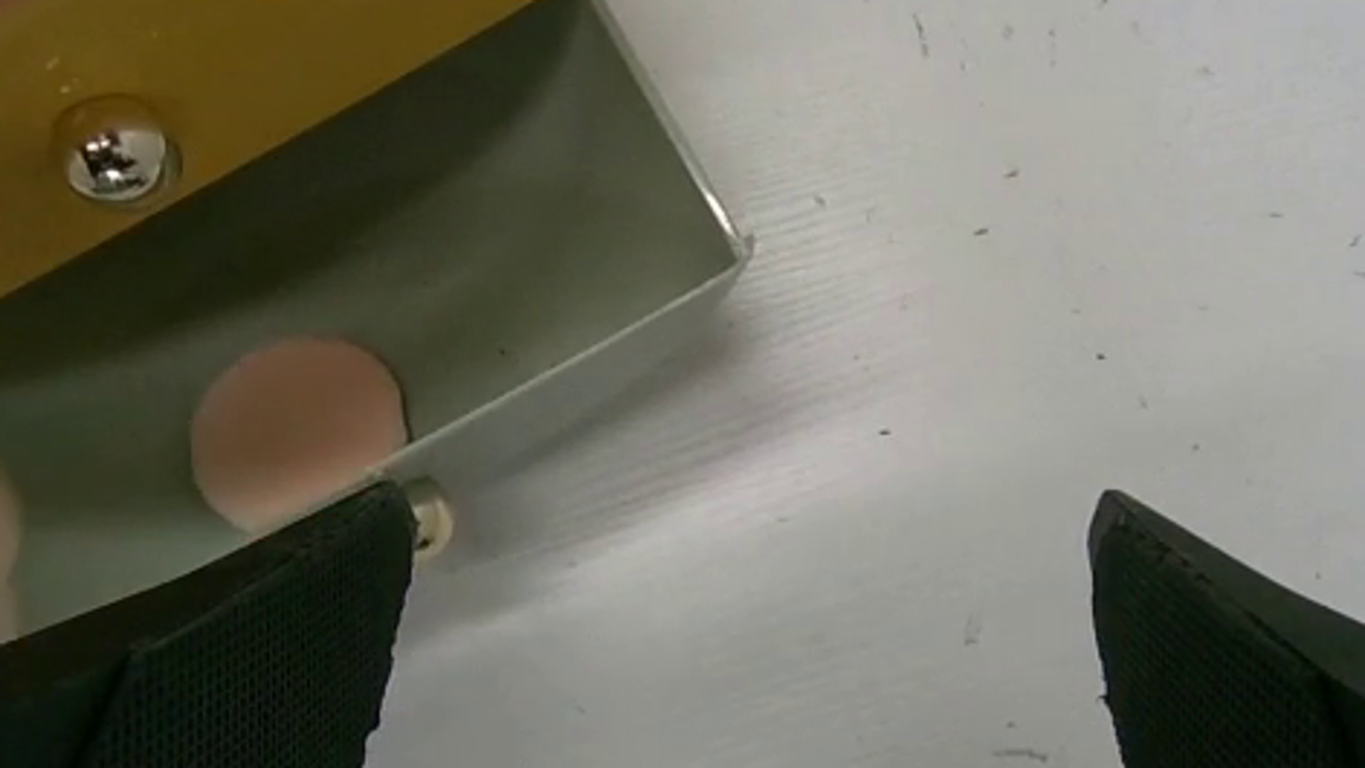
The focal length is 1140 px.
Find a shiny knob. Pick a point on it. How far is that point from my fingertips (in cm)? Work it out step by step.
Where the fingertips would meet: pixel (746, 518), depth ≈ 14.9 cm
Shiny knob: pixel (114, 143), depth ≈ 22.1 cm
Ahead = object depth - fingertip depth = 22.1 - 14.9 = 7.2 cm
Right of the fingertips ≈ -12.8 cm
Down from the fingertips ≈ -6.5 cm
Distance = √(ahead² + right² + down²) = √(7.2² + (-12.8)² + (-6.5)²) = 16.1 cm
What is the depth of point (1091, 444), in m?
0.352
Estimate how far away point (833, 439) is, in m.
0.353
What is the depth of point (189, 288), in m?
0.333
